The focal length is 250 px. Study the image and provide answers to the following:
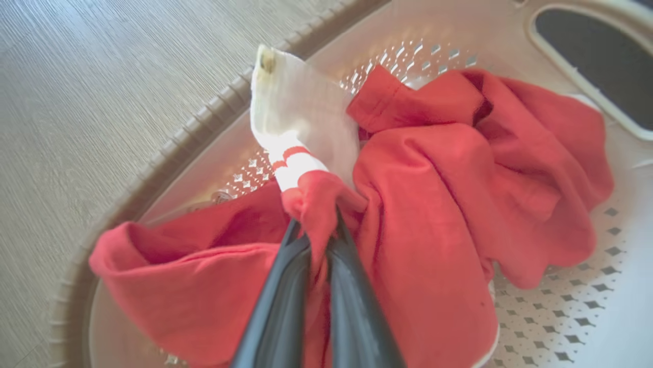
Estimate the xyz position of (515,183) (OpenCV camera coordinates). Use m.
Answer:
(0.108, 0.004, 0.138)

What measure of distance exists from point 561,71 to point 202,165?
0.21 meters

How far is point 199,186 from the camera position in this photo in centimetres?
12.1

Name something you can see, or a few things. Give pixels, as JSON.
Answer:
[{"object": "red clothing", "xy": [434, 204]}]

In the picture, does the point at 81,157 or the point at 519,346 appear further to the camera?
the point at 81,157

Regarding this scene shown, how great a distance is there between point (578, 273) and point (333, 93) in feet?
0.66

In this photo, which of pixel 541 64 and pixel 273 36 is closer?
pixel 541 64

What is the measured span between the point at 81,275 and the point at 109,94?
262mm

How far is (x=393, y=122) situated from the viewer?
0.493 feet

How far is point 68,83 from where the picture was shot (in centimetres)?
27.2

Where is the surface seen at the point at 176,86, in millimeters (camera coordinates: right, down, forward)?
(-166, -101, 276)

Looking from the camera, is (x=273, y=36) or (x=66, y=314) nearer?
(x=66, y=314)

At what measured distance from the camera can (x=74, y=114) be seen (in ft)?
0.87

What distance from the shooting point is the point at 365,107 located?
15.0 cm

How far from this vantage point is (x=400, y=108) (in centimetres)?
14.8

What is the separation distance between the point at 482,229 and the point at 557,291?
102 mm

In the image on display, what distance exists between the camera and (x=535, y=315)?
6.41 inches

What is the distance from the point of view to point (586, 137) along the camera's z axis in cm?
13.5
